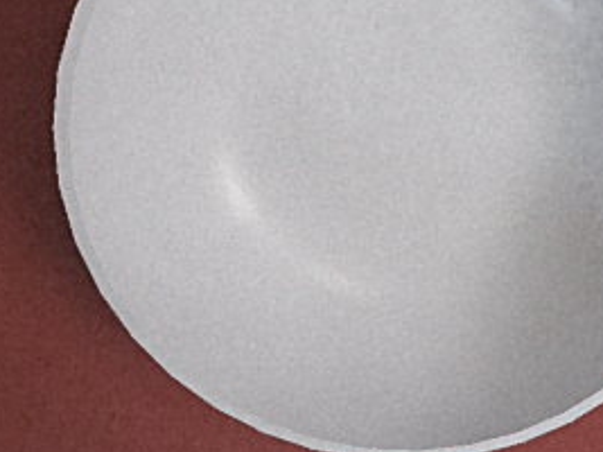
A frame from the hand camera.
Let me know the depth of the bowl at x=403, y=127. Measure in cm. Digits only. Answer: 24.7
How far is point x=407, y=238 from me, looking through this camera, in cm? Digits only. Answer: 25.8
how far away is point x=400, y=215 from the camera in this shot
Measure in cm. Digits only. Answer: 25.6
